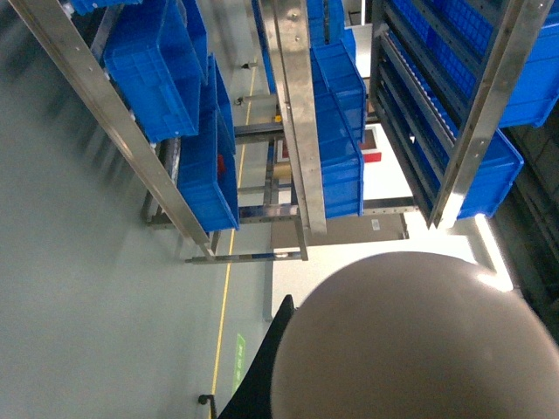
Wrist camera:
Say whether pixel (x=460, y=79) is located less than 2 m from the camera that shot this.
Answer:
yep
Can you tell me whether pixel (x=373, y=31) or pixel (x=282, y=359) is closer to the camera?
Answer:
pixel (x=282, y=359)
Depth-wise, pixel (x=497, y=333) or pixel (x=125, y=85): which comes first?
Answer:
pixel (x=497, y=333)
